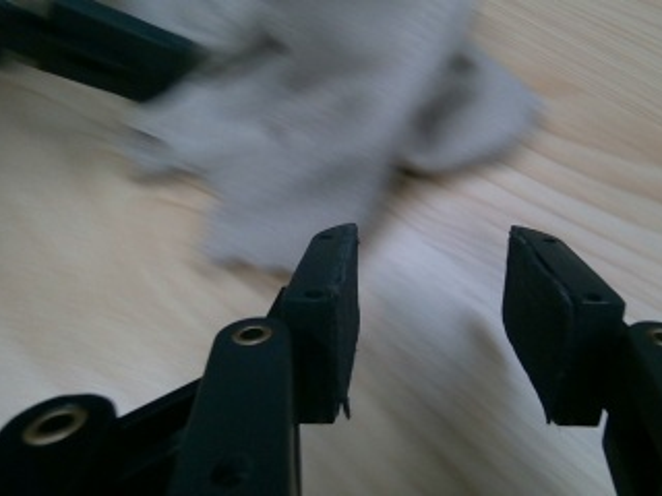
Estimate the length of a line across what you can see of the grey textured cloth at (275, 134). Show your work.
Actual size ≈ 12.9 cm
Edge pixels: (133, 134), (522, 134)
Size in the image = 522 − 133 = 389 px
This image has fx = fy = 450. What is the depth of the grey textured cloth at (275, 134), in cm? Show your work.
Distance = focal length × actual size ÷ size in the image = 450 × 12.9 ÷ 389 = 14.9 cm
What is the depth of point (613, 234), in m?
0.133
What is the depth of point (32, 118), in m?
0.150
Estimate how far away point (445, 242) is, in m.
0.131
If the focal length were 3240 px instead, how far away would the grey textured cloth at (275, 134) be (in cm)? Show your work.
Distance = focal length × actual size ÷ size in the image = 3240 × 12.9 ÷ 389 = 107.4 cm
